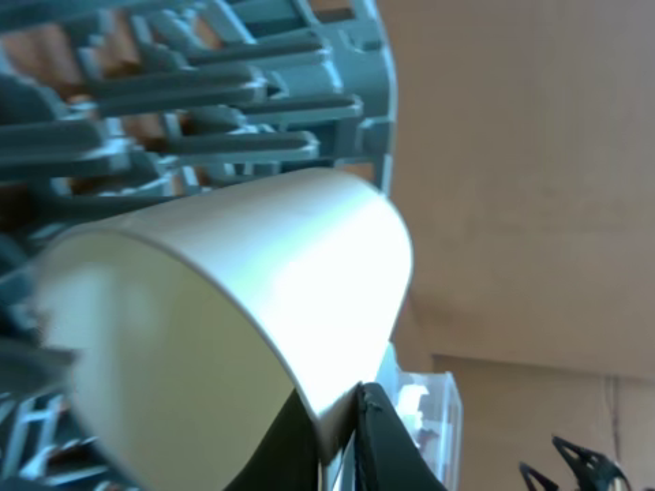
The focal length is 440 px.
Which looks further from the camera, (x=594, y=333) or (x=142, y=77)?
(x=594, y=333)

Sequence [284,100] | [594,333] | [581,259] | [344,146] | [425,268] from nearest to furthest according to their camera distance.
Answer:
1. [284,100]
2. [344,146]
3. [581,259]
4. [425,268]
5. [594,333]

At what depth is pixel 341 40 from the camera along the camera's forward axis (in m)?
0.292

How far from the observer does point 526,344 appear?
1.058 m

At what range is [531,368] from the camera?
1.220 metres

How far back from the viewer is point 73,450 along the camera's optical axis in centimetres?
18.5

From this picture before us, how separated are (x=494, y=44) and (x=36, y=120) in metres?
0.389

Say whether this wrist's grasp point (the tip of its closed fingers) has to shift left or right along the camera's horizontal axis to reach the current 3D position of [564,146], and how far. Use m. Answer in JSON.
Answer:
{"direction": "right", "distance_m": 0.267}

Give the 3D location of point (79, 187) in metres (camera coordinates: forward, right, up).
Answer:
(0.193, -0.107, 0.025)

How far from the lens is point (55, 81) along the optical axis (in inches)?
7.22

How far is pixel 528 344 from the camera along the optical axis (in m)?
1.054

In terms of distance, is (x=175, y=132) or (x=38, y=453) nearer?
(x=38, y=453)

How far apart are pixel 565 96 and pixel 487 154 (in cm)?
11.2

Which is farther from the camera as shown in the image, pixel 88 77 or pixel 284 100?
pixel 284 100

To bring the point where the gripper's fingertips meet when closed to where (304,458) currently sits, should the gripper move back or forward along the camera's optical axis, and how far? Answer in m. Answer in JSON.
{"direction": "back", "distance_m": 0.031}

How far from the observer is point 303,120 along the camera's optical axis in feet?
0.991

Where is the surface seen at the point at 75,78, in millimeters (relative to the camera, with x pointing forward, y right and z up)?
(191, -108, 72)

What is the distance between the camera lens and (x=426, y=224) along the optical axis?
693 millimetres

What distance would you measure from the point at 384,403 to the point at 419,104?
1.495ft

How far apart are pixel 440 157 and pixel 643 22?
0.241 meters

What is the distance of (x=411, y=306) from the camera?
3.112ft

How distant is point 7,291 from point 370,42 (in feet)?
0.814

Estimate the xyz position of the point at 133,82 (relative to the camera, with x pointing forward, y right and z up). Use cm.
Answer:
(18.1, -7.9, 6.7)

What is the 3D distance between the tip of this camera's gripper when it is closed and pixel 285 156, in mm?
144

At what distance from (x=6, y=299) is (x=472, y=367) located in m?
1.283

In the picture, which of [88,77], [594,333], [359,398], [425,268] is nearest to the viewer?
[359,398]

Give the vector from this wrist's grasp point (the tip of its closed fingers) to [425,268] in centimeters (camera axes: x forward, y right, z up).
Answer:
(73.0, 18.2, -0.8)
